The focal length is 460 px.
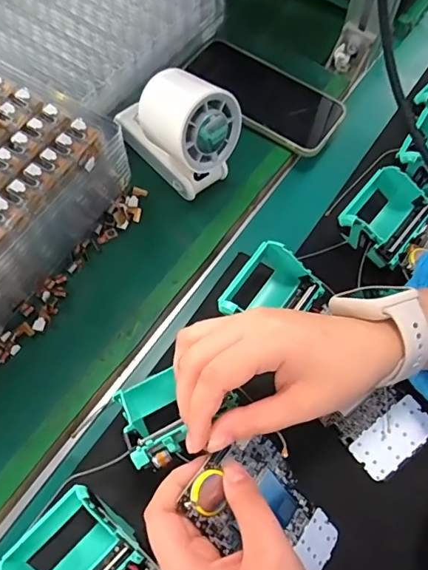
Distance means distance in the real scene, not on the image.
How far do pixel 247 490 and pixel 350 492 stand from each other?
122 mm

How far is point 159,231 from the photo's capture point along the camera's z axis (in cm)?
41.8

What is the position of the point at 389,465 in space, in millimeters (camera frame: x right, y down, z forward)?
(132, 136, 326)

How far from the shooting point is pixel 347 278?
41.8cm

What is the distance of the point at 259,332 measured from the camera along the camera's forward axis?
0.228 m

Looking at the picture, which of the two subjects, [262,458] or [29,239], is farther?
[29,239]

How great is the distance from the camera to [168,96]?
1.248ft

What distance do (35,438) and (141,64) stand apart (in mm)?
367

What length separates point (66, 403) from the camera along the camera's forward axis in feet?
1.132

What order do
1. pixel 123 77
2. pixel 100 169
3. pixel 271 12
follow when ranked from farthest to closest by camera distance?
pixel 271 12 → pixel 123 77 → pixel 100 169

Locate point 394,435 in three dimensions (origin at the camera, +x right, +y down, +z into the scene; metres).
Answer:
(0.137, 0.116, 0.333)

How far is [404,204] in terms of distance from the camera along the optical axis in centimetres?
41.8

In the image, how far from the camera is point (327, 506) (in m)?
0.313

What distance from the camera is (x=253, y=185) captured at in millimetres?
439

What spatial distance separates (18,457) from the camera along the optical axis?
33.1cm

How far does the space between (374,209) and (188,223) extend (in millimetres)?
176

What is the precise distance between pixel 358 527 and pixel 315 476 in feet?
0.162

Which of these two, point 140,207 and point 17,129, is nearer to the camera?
point 17,129

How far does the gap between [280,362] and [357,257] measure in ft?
0.720

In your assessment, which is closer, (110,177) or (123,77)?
(110,177)

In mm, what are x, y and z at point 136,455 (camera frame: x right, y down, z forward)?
(-44, 99, 258)

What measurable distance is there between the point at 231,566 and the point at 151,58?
461 millimetres

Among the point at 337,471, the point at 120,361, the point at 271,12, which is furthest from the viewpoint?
the point at 271,12
